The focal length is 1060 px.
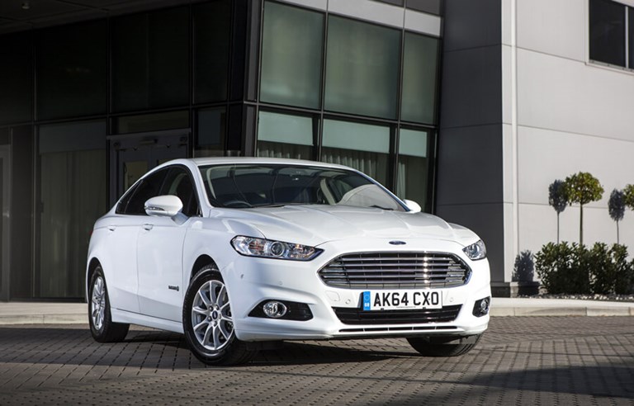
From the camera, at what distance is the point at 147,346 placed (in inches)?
386

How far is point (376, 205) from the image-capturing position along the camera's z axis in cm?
940

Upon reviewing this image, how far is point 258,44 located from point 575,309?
21.4ft

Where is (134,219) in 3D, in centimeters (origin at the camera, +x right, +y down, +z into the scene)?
(-163, 15, 954)

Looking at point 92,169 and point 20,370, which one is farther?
point 92,169

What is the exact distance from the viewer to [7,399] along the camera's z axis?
630 cm

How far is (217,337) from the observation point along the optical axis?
794 centimetres

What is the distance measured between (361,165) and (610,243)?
249 inches

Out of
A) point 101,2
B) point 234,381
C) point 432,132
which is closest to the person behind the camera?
point 234,381

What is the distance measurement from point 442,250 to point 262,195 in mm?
1659

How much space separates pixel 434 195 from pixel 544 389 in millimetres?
14324

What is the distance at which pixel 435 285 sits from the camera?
7895 mm

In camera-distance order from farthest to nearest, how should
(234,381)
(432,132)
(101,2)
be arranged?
(432,132) → (101,2) → (234,381)

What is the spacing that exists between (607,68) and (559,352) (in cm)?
1455

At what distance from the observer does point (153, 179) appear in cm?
1000

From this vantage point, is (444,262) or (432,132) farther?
(432,132)

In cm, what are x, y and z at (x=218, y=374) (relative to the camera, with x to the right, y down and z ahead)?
(-70, 121, 754)

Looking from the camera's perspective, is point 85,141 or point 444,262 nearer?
point 444,262

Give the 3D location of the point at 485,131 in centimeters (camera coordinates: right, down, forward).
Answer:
(323, -137, 2036)

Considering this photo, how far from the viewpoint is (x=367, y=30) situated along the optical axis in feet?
63.9

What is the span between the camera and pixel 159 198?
8602 millimetres

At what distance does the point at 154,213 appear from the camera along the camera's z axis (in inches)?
341

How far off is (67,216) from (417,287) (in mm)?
12838
